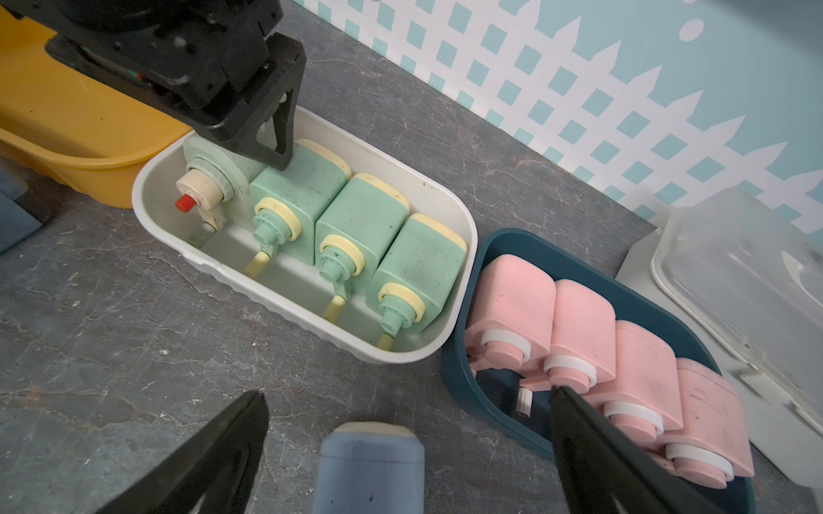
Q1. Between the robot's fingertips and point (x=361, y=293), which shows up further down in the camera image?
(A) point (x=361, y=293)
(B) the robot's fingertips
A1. B

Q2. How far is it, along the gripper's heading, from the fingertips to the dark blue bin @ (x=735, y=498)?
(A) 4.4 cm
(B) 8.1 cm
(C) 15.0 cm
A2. A

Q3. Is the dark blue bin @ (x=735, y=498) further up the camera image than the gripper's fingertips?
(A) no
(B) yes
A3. A

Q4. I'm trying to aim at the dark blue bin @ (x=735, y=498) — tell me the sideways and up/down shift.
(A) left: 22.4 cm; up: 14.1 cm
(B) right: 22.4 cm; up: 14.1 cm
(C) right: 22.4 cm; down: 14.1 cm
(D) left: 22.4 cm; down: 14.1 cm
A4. C

